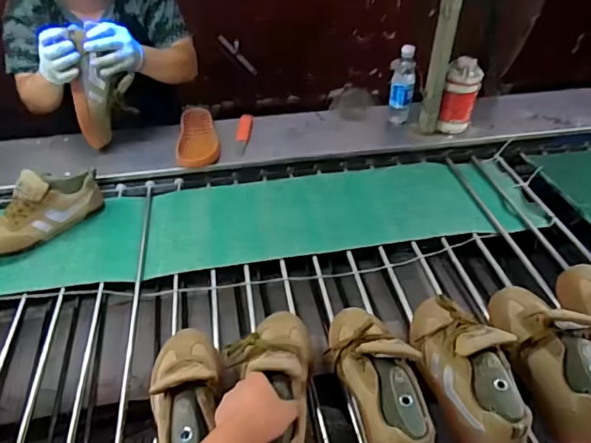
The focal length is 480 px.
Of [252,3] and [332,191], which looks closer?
[332,191]

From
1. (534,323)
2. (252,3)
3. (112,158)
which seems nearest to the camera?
(534,323)

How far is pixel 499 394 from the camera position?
0.628 m

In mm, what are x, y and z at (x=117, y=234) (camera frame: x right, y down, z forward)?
(-388, 28, 1054)

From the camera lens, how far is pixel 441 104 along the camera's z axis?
4.145ft

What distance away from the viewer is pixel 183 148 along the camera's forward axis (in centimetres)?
118.8

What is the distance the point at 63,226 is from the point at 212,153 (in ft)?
1.243

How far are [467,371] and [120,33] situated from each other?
1.007 m

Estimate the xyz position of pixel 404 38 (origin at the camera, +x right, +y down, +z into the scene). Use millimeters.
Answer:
(565, -945, 2508)

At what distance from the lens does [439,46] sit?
1193mm

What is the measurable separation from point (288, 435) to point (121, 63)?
919 millimetres

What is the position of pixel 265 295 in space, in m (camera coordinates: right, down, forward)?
(-0.081, 0.202, 1.316)

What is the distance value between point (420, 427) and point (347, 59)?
2.271 metres

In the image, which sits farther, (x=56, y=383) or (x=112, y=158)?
(x=112, y=158)

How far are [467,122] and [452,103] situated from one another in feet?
0.229

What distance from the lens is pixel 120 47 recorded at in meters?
1.110

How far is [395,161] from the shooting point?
126.0 centimetres

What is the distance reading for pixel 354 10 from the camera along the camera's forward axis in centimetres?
243.6

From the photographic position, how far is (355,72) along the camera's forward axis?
2627 mm

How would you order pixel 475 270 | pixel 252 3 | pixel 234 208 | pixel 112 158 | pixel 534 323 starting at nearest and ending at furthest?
pixel 534 323 < pixel 475 270 < pixel 234 208 < pixel 112 158 < pixel 252 3

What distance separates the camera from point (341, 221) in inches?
41.88

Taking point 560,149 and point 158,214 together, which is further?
point 560,149

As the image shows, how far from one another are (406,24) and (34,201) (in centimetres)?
208.0
